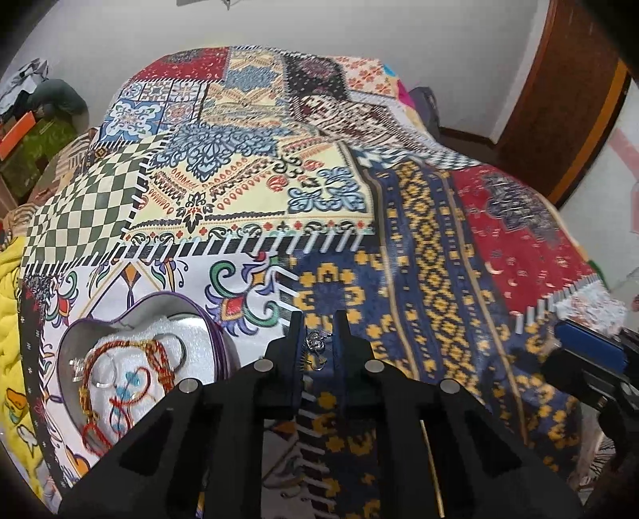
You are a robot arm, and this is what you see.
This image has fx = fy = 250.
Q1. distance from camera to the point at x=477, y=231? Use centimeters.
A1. The camera is 17.8 centimeters from the point at x=477, y=231.

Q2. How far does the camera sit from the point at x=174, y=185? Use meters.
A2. Approximately 0.149 meters.

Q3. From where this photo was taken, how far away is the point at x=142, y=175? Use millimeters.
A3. Roughly 150 millimeters.

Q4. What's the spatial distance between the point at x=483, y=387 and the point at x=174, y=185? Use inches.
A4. It comes to 10.0 inches.

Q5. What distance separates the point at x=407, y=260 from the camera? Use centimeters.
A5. Estimated at 15.7 centimeters.

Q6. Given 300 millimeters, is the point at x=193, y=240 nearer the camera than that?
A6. Yes

